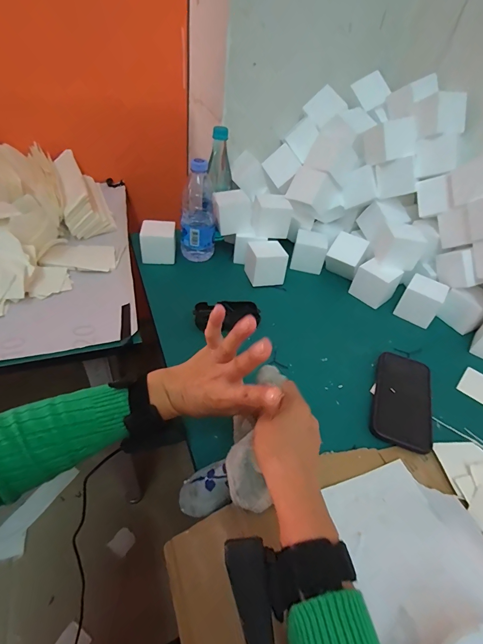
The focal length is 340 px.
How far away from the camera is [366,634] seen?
0.710ft

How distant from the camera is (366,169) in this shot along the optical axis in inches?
26.54

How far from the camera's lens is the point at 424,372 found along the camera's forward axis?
0.536 m

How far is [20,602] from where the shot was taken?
0.876 metres

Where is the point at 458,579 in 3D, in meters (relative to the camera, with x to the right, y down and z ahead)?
(0.215, 0.256, 0.336)

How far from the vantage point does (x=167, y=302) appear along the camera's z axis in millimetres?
739

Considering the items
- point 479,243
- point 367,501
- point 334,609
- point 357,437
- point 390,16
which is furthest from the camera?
point 390,16

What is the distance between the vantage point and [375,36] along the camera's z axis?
680mm

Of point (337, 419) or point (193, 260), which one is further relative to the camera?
point (193, 260)

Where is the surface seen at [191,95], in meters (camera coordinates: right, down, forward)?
(-0.134, -0.606, 0.906)

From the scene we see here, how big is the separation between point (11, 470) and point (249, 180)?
2.231 ft

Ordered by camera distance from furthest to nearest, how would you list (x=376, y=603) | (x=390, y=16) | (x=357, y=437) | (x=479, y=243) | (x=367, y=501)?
(x=390, y=16), (x=479, y=243), (x=357, y=437), (x=367, y=501), (x=376, y=603)

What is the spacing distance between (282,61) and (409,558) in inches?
33.27

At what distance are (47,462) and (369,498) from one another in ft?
1.155

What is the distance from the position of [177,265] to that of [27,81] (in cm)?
85.5

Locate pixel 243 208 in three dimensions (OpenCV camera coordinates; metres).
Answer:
(0.005, -0.237, 0.709)

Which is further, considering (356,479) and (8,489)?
(356,479)

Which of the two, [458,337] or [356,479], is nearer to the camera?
[356,479]

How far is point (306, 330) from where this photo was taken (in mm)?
613

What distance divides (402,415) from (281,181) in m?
0.518

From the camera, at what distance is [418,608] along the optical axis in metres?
0.322

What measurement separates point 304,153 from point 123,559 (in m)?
1.169

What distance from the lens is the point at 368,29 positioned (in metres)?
0.673
